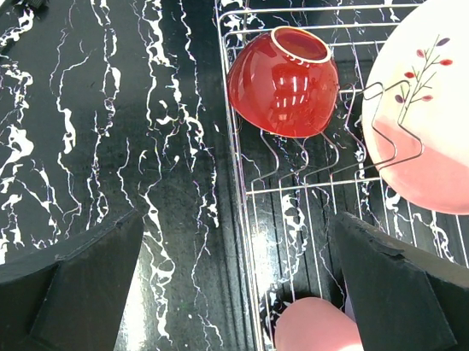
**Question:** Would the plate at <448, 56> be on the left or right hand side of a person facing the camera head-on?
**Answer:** left

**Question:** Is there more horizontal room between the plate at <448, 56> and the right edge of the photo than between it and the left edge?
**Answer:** no

